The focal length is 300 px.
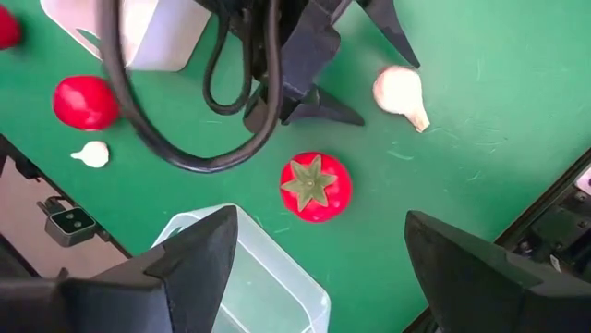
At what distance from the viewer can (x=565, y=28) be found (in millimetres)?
236

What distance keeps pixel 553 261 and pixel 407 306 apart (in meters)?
0.135

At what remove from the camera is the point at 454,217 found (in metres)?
0.284

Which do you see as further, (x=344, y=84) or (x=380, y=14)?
(x=344, y=84)

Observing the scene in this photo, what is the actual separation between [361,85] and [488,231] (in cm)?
18.1

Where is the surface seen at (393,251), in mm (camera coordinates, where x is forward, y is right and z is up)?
(308, 100, -85)

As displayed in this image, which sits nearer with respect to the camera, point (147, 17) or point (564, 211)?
point (564, 211)

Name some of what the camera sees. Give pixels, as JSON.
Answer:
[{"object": "corner clear basket", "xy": [250, 278]}]

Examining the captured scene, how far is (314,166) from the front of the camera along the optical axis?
26.1 centimetres

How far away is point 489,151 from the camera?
0.266m

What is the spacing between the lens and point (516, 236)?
0.855 feet

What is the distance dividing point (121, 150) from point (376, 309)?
38.1 centimetres

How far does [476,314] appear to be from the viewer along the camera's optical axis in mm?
72

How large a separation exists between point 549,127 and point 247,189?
11.64 inches

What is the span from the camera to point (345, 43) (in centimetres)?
29.2

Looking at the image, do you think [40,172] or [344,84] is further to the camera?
[40,172]

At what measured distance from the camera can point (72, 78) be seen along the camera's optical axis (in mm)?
350

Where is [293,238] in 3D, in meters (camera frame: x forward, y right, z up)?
(0.343, -0.004, -0.079)
